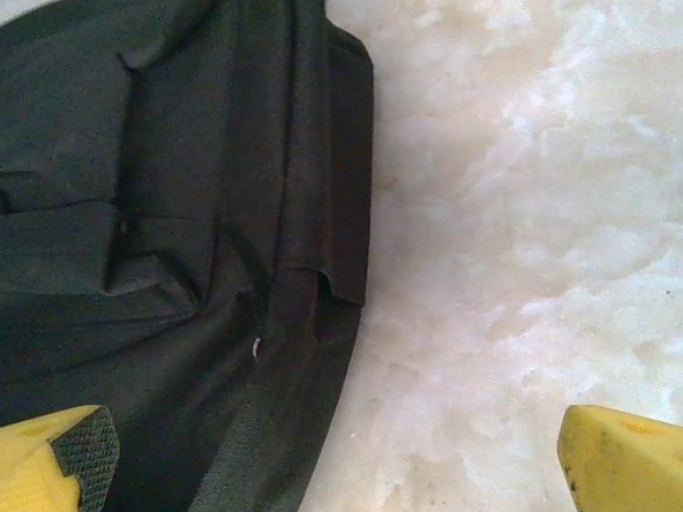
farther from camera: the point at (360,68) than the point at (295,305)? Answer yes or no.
Yes
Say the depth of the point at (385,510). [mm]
Approx. 240 millimeters
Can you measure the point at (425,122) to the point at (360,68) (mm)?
Approx. 55 millimeters
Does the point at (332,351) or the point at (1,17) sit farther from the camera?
The point at (1,17)
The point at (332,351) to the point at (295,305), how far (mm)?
Approx. 48 millimeters
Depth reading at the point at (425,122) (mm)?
Approx. 302 millimeters
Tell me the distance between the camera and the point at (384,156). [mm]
Approx. 304 millimeters
